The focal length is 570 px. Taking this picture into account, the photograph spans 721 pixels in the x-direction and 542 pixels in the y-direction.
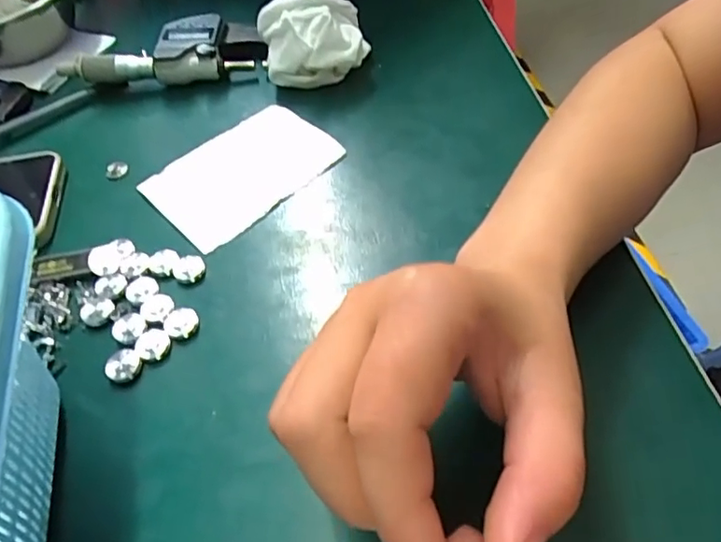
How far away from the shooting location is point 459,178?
0.315m

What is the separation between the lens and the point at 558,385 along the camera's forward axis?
6.19 inches

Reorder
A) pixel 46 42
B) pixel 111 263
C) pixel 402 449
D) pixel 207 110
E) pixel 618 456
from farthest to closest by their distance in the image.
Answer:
pixel 46 42
pixel 207 110
pixel 111 263
pixel 618 456
pixel 402 449

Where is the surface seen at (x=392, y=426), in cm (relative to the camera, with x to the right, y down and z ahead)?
(0.7, 3.6, 13.1)

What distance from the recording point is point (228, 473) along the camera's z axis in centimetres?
22.9

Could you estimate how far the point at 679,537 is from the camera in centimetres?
20.8

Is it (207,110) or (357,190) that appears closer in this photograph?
(357,190)

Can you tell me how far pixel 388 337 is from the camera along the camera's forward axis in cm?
14.2

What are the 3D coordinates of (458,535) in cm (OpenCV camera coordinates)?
(2.5, 6.8, 14.5)

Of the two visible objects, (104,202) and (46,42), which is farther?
(46,42)

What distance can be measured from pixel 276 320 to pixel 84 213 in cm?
15.2

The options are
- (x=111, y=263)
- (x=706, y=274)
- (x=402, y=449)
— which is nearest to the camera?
(x=402, y=449)

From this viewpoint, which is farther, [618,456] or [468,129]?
[468,129]

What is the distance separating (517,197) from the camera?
0.237 metres

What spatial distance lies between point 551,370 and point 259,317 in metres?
0.156

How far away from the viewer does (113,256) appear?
0.300 m

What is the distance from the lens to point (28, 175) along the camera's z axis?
0.347 metres

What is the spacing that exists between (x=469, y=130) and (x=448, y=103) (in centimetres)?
2.6

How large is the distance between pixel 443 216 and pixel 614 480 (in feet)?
0.479

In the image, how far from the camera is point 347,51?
0.355 m

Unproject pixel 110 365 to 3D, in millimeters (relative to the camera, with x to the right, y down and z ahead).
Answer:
(-115, 44, 262)

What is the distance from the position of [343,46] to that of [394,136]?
0.069 m

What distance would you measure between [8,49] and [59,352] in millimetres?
274
